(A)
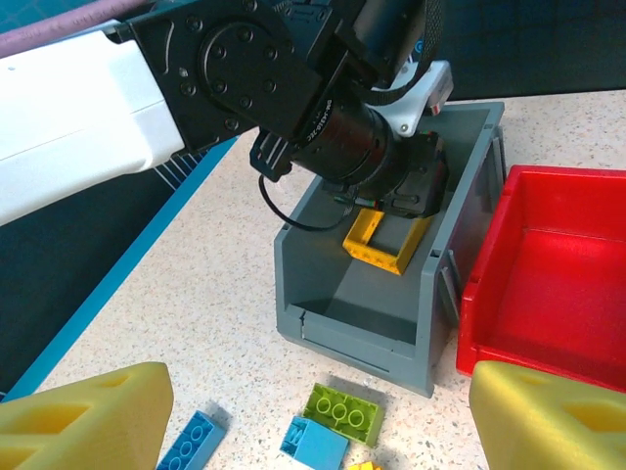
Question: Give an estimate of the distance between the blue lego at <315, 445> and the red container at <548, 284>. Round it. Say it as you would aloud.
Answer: twenty-four centimetres

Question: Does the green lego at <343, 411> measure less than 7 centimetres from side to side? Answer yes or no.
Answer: yes

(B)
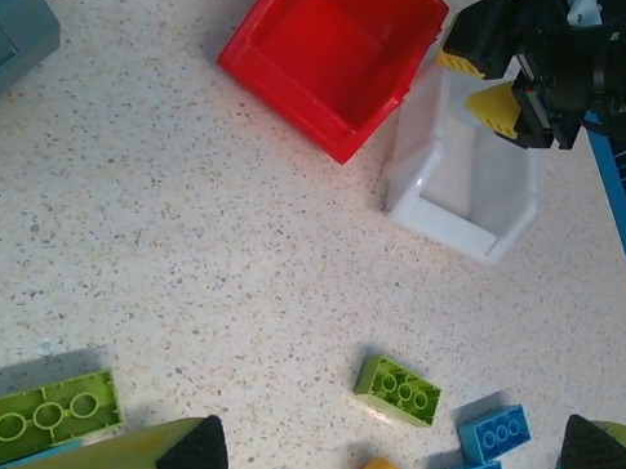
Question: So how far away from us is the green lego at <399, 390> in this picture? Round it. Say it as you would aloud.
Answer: thirty-nine centimetres

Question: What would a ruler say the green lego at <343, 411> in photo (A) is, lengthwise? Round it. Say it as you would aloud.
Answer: seven centimetres

